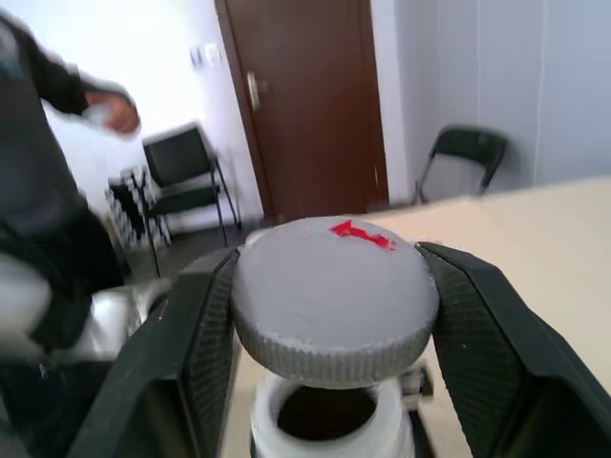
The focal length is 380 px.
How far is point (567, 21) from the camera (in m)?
0.88
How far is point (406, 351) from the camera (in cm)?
7.5
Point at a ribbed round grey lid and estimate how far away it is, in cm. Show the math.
Location: (336, 300)
Endpoints: (233, 302), (437, 302)
Span in pixels = 437 - 233 = 204 px
True span: about 4.5 cm
Distance from the camera = focal length * true span / span in pixels = 380 * 4.5 / 204 = 8.4 cm
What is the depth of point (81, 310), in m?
0.30
